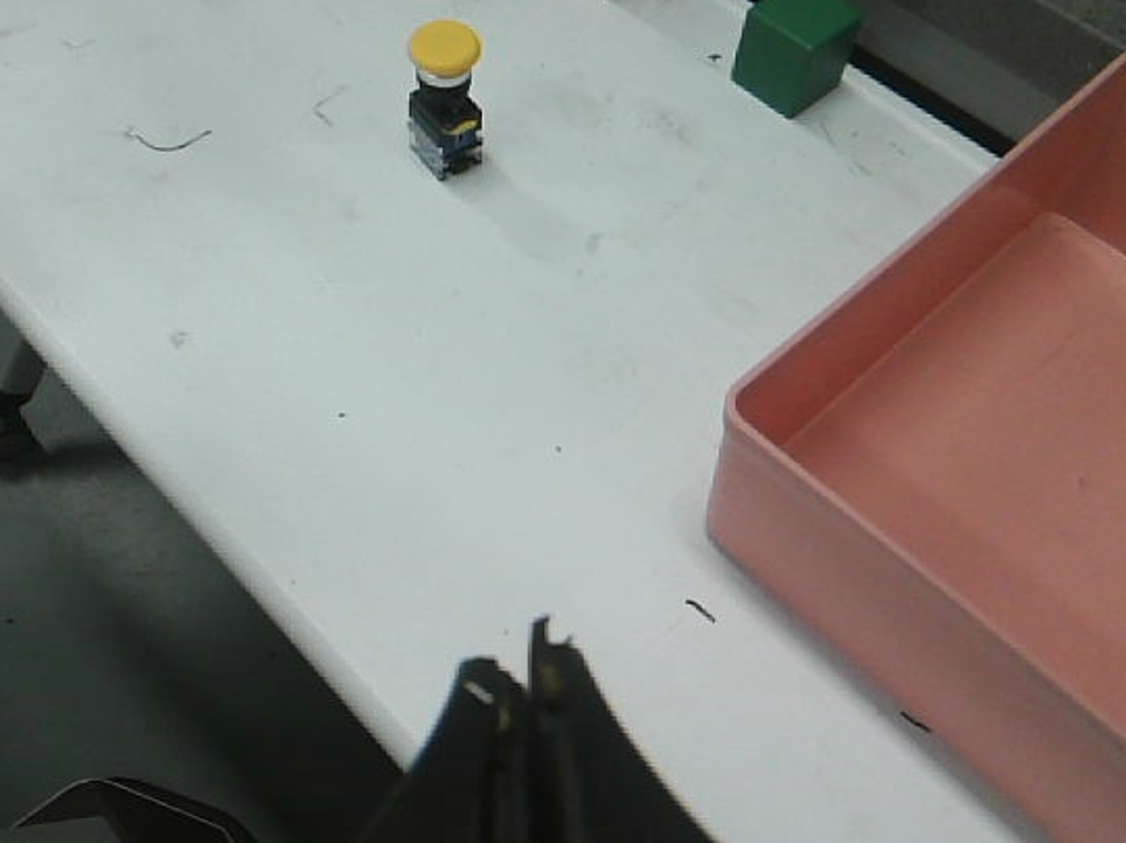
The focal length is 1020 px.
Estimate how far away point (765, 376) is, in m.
0.40
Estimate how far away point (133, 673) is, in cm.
124.1
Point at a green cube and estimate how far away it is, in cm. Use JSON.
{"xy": [798, 32], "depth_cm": 57.6}
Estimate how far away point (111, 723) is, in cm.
121.0
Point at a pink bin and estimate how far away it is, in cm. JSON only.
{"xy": [948, 476], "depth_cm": 48.4}
